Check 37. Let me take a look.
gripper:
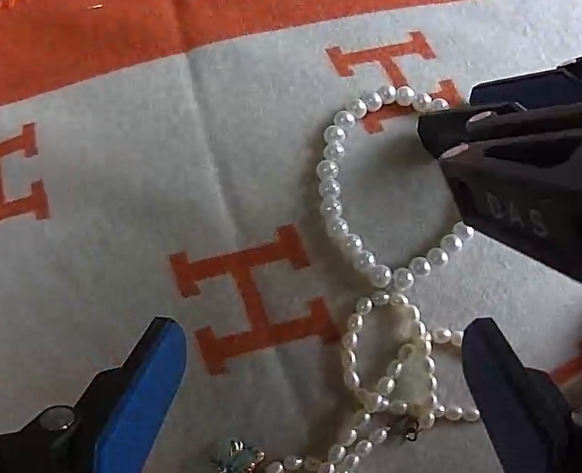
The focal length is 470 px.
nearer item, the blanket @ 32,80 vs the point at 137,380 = the point at 137,380
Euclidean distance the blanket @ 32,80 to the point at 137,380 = 15.8 centimeters
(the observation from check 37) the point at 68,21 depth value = 19.2 centimeters
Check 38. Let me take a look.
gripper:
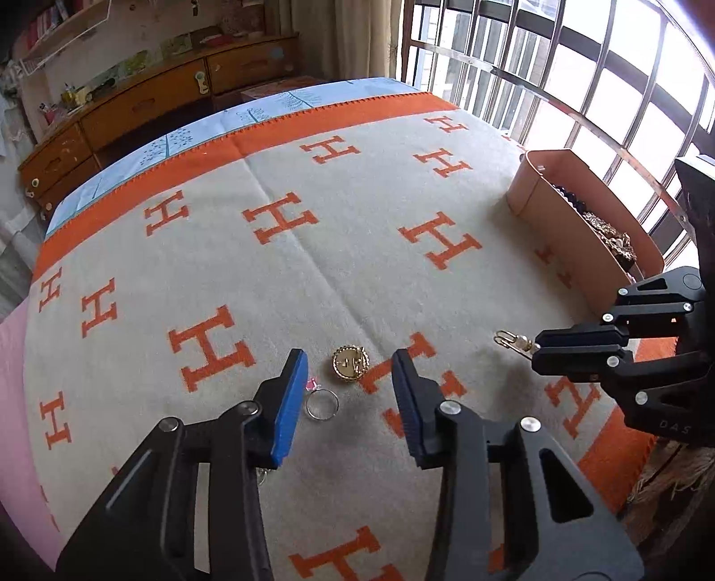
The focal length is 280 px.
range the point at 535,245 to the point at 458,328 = 11.7 centimeters
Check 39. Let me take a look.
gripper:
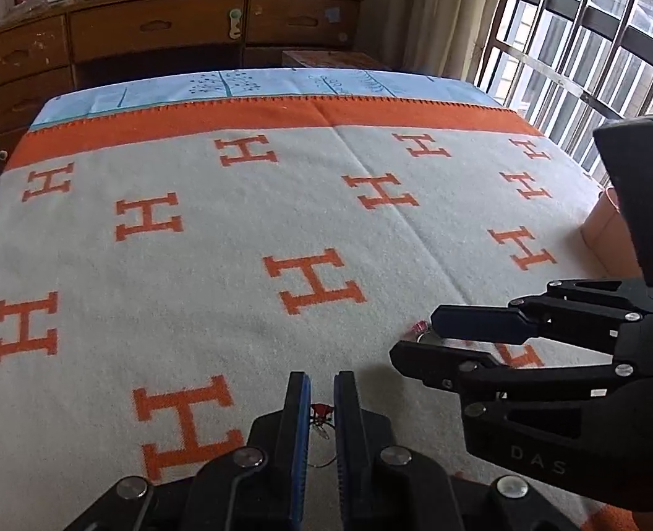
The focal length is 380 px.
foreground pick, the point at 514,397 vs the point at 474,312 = the point at 514,397
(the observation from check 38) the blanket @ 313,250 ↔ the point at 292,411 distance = 11.9 centimeters
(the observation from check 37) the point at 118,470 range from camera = 7.9 centimeters
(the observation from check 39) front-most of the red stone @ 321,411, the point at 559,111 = the red stone @ 321,411
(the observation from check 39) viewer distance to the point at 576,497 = 14.0 centimeters
